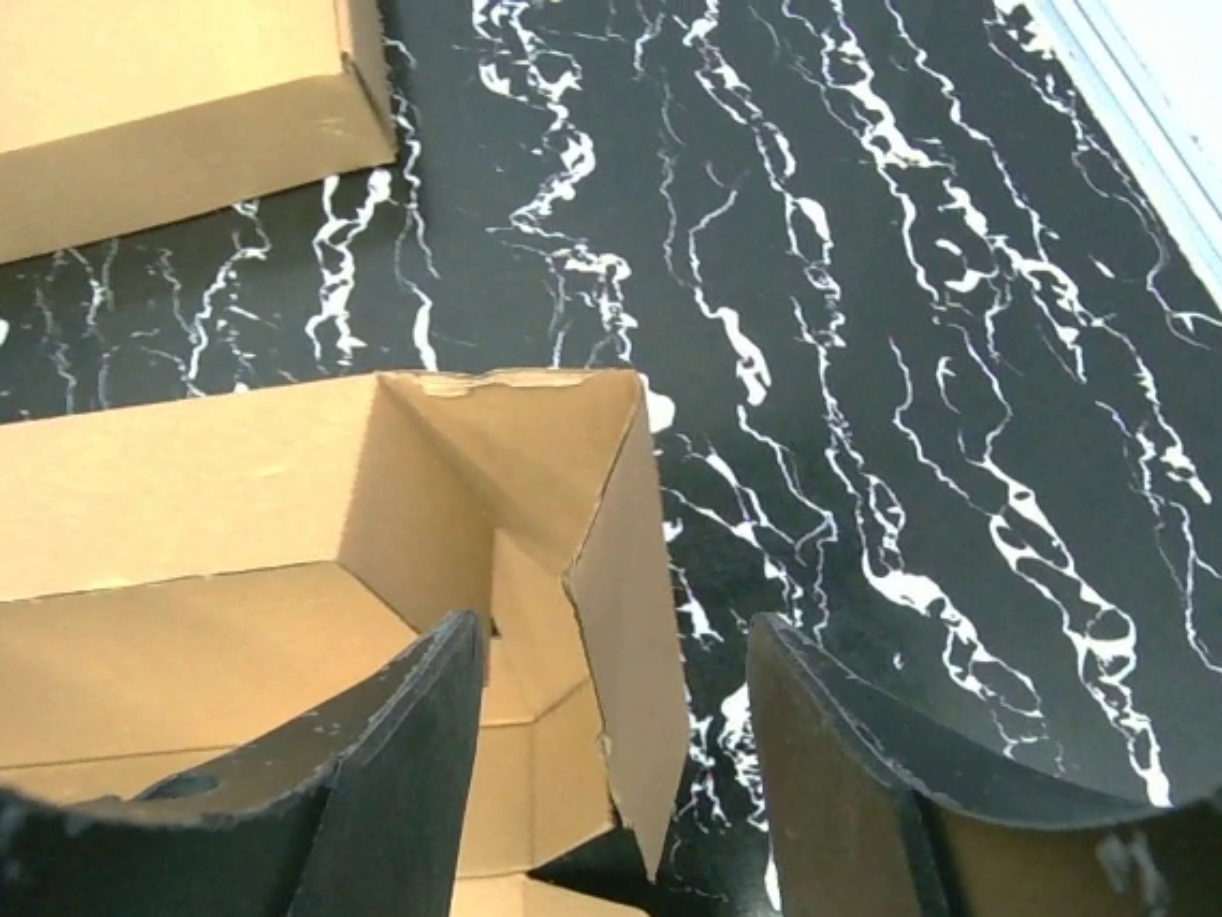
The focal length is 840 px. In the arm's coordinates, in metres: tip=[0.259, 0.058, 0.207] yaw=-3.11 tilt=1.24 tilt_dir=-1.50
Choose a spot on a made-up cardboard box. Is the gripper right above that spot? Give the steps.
Made-up cardboard box: pixel (95, 119)
Where the gripper would land: (686, 748)
Error right in the image: about -0.263 m
Error up in the image: about 0.284 m
Image right, in the arm's axes = (cos(yaw), sin(yaw)) = (cos(-3.11), sin(-3.11)) = (-1.000, -0.032)
Image up, in the arm's axes = (-sin(yaw), cos(yaw)) = (0.032, -1.000)
Move = error right * image right + error up * image up = -0.263 * (-1.000, -0.032) + 0.284 * (0.032, -1.000) = (0.272, -0.276) m
Goal = tip + move = (0.259, 0.058) + (0.272, -0.276) = (0.531, -0.218) m
Length of the move = sqrt(0.272^2 + (-0.276)^2) = 0.388 m
Lined up (within 0.02 m)? 0.388 >= 0.02, so no
